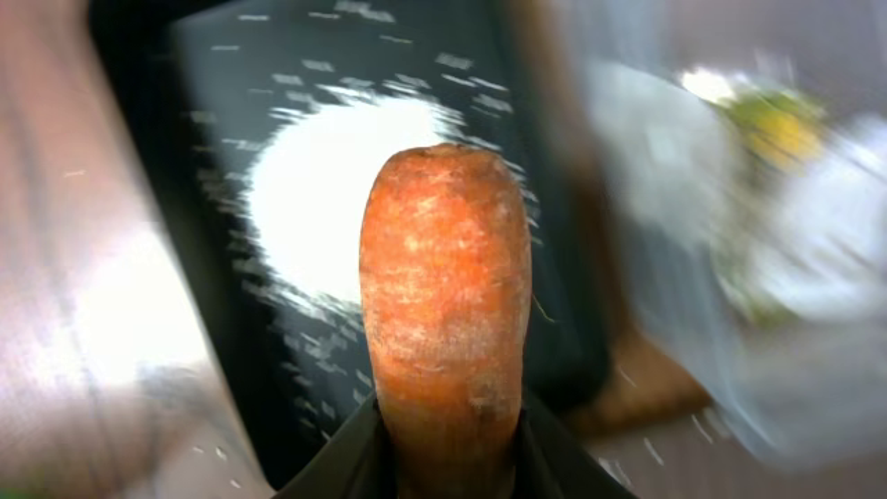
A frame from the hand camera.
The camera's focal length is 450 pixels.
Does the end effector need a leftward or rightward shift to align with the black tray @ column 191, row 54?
Left, judging by the image.
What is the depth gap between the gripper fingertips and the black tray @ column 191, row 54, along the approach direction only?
Roughly 0.189m ahead of the tips.
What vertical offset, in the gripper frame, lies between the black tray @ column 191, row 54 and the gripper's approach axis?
Just 0.061m up.
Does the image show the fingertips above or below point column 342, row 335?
In the image, the fingertips are below point column 342, row 335.
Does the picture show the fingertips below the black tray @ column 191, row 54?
Yes.
